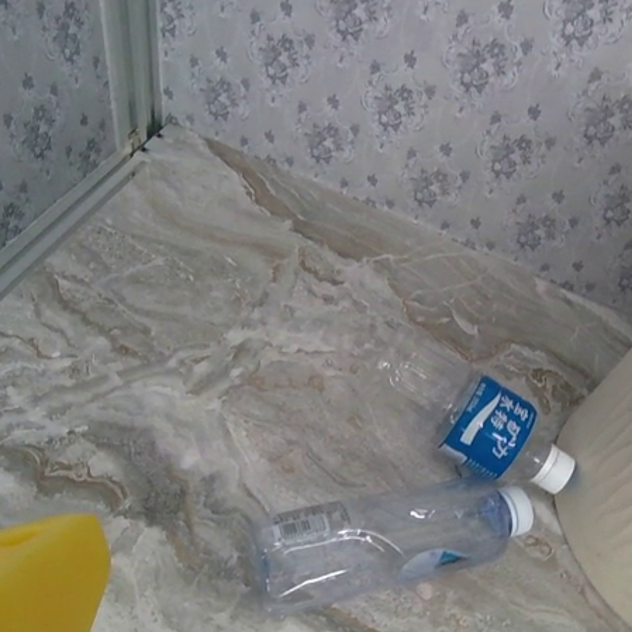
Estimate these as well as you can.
Q1. Quick one: fingertip distance to the blue-labelled bottle at (491, 435) in centimeters? Tell me briefly.
A1. Straight-line range from the fingertips to the blue-labelled bottle at (491, 435): 29.3 centimeters.

